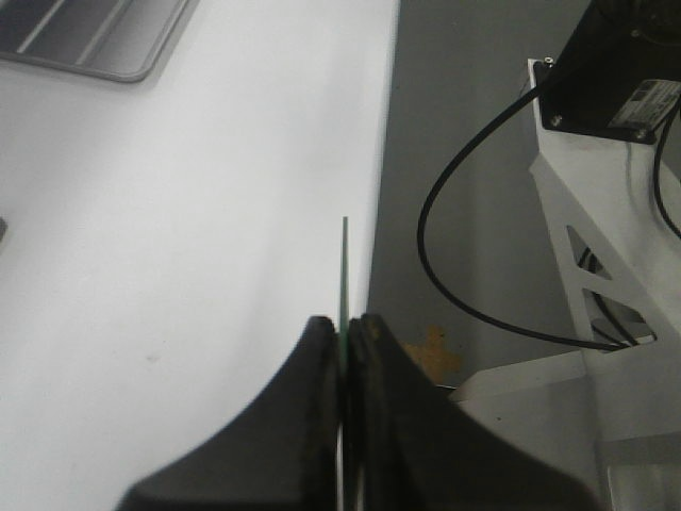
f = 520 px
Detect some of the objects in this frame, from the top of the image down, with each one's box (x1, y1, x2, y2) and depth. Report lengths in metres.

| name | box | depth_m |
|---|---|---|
| gray tray | [0, 0, 190, 82] | 0.408 |
| white metal frame | [531, 101, 681, 341] | 0.418 |

